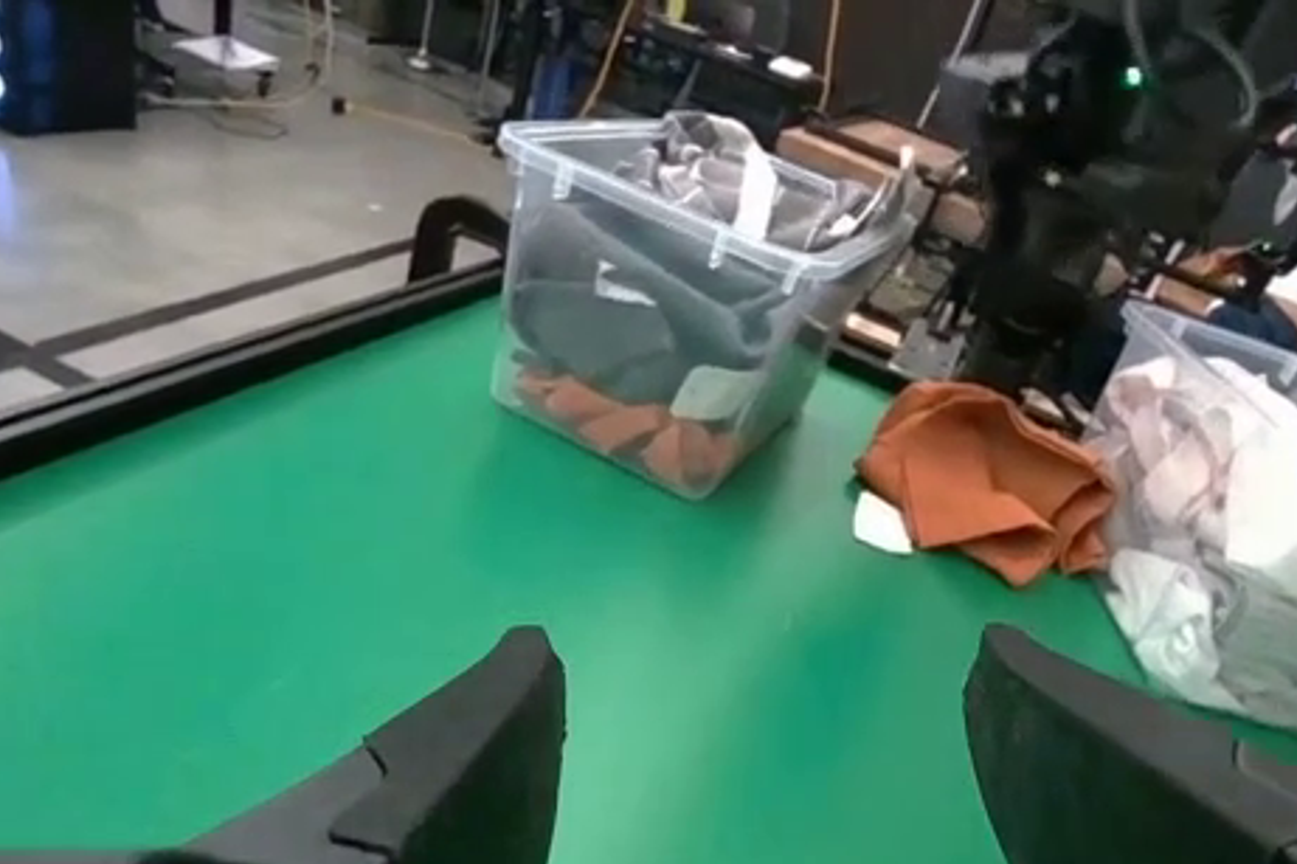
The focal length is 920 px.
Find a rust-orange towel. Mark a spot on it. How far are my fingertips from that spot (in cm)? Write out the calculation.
Where the fingertips would meet: pixel (763, 675), depth ≈ 11.0 cm
Rust-orange towel: pixel (997, 488), depth ≈ 58.0 cm
Ahead = object depth − fingertip depth = 58.0 − 11.0 = 47.0 cm
Right of the fingertips ≈ 19.3 cm
Down from the fingertips ≈ -3.7 cm
Total distance = √(ahead² + right² + down²) = √(47.0² + 19.3² + (-3.7)²) = 50.9 cm
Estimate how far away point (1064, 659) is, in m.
0.094
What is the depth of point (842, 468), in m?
0.619
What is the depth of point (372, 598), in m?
0.374
